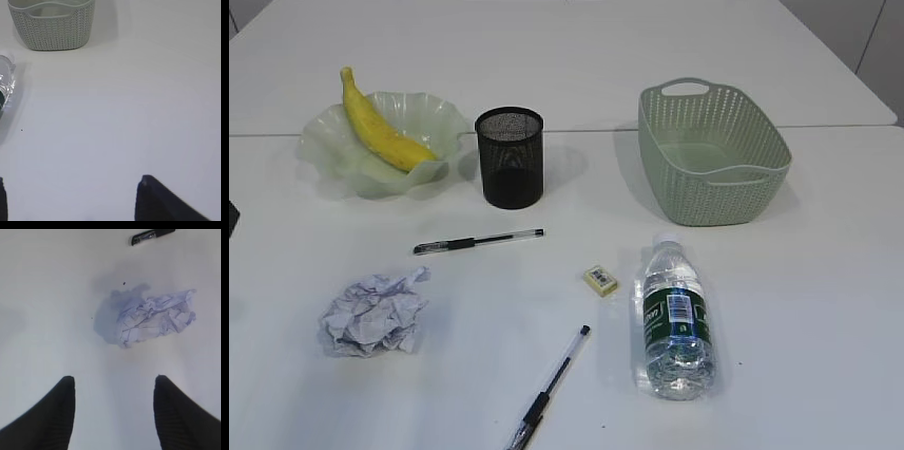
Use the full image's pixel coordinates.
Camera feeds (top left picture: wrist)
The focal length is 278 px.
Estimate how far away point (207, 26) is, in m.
0.548
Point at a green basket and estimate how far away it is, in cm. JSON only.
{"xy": [50, 23], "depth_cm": 47.3}
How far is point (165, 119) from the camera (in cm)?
41.3
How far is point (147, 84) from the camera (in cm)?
46.0
